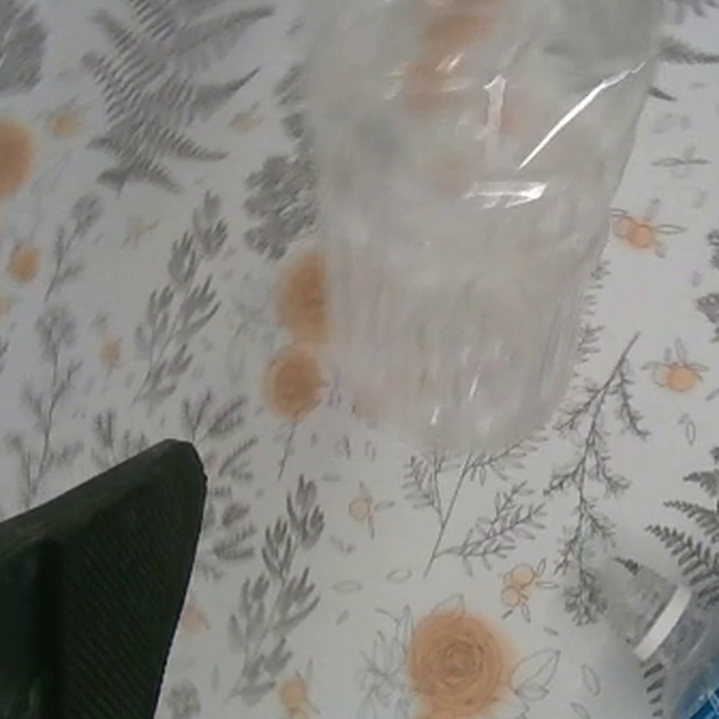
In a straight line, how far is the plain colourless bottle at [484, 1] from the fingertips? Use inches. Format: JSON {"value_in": 10.7}
